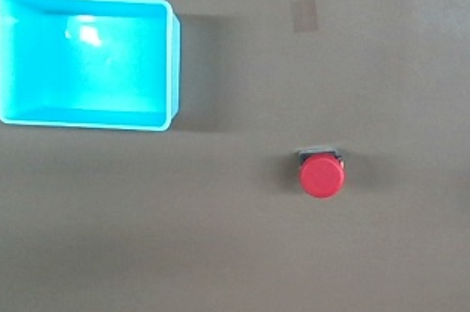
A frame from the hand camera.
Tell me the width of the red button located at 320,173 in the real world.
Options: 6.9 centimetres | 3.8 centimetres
3.8 centimetres
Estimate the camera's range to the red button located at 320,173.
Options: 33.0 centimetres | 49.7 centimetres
49.7 centimetres
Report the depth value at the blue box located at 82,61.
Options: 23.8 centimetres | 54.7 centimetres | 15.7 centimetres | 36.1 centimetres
54.7 centimetres
